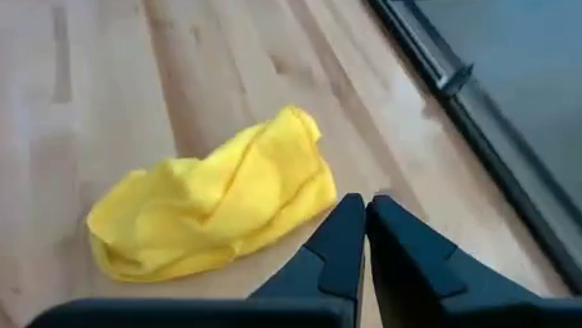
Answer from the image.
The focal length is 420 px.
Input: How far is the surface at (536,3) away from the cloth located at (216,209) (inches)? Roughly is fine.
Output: Around 104 inches, point to point.
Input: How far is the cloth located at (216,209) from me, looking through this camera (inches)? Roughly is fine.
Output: 14 inches or so.
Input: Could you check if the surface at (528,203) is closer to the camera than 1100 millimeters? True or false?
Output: true
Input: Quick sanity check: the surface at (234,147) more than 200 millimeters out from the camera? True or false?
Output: true
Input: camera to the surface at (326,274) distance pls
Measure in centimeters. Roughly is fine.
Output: About 7 centimeters from the camera.
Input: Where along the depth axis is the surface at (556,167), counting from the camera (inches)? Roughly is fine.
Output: Roughly 63 inches.
